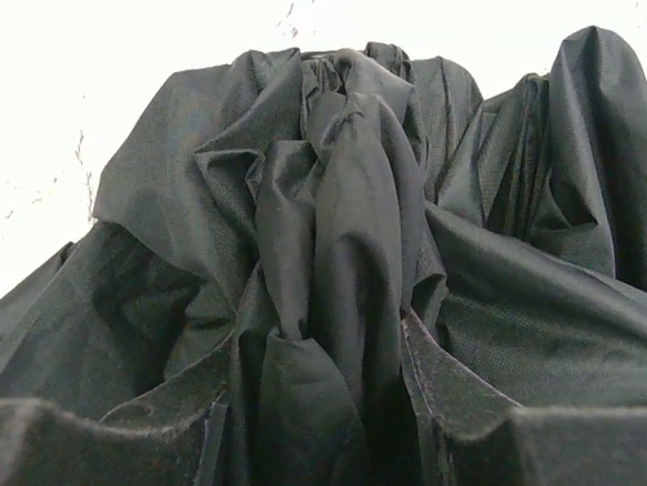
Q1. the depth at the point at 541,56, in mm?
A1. 135 mm.

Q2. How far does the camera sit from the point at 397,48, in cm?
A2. 13.6 cm.

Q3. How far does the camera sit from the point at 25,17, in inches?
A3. 5.6 in.

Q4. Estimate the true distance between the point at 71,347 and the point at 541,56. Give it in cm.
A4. 14.2 cm.

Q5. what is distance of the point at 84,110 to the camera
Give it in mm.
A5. 148 mm.

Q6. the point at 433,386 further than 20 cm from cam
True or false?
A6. False.

